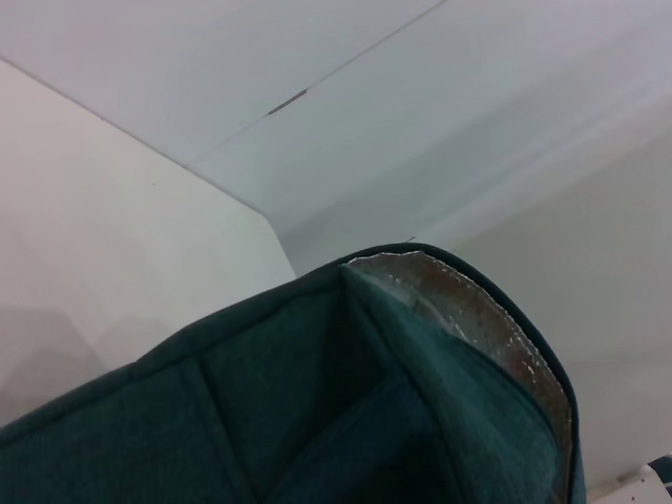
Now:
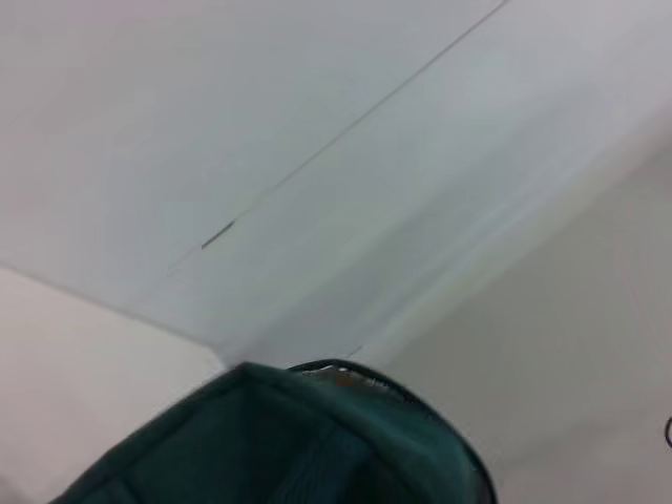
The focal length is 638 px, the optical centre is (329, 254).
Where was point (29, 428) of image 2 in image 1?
[89, 269]
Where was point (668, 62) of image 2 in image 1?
out of view
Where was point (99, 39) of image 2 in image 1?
out of view
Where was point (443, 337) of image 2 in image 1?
[495, 243]
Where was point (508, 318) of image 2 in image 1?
[567, 233]
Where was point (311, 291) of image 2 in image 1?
[373, 175]
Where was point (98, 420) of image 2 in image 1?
[155, 271]
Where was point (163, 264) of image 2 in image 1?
[231, 123]
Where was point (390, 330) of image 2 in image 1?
[443, 227]
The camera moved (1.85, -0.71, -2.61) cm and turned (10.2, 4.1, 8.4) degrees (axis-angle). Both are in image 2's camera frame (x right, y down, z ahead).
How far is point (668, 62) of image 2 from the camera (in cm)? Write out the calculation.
Match in image 1: out of view, so can't triangulate
Depth by eye ≈ 104.3 cm
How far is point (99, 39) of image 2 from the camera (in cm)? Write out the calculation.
Match in image 1: out of view, so can't triangulate
Depth by eye ≈ 39.1 cm
